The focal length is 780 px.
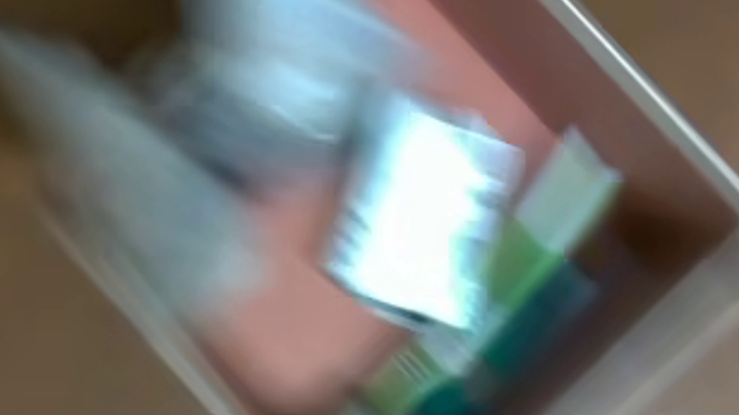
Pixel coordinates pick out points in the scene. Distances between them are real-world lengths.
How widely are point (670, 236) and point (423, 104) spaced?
0.398ft

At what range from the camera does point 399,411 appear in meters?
0.350

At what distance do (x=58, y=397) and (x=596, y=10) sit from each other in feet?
1.028

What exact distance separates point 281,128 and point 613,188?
0.571 ft

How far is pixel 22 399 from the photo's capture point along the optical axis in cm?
34.4

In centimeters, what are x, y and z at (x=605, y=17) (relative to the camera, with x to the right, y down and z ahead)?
(11.0, -9.0, 39.2)

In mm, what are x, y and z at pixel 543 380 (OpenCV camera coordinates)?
(69, 70, 325)

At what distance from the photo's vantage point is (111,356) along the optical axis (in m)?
0.350

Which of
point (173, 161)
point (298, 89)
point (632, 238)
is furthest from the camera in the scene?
point (632, 238)

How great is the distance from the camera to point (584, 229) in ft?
1.227

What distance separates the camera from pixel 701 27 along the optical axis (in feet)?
1.296

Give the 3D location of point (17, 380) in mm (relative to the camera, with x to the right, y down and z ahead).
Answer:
(-165, 81, 344)

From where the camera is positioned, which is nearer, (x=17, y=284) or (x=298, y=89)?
(x=298, y=89)

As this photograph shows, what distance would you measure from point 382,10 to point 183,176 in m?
0.187

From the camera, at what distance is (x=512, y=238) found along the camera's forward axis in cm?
36.9

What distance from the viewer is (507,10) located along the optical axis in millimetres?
331

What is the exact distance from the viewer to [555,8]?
301 millimetres

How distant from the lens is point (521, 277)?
1.200ft

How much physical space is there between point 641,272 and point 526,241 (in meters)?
0.050

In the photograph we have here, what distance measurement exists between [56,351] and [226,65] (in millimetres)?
183

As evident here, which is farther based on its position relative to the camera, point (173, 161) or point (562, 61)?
point (562, 61)

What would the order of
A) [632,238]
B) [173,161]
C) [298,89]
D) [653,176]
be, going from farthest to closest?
[632,238] > [653,176] > [298,89] > [173,161]
